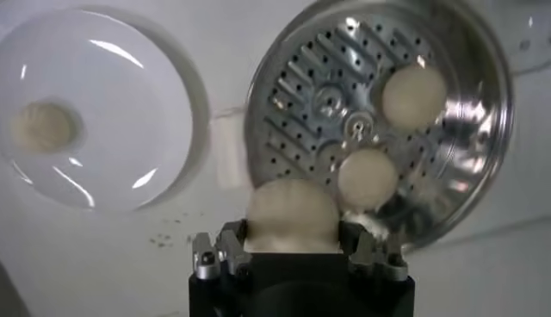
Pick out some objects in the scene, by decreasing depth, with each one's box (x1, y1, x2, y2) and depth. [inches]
1. white plate: [0, 10, 192, 211]; 18.4 in
2. metal steamer basket: [245, 0, 513, 249]; 13.8 in

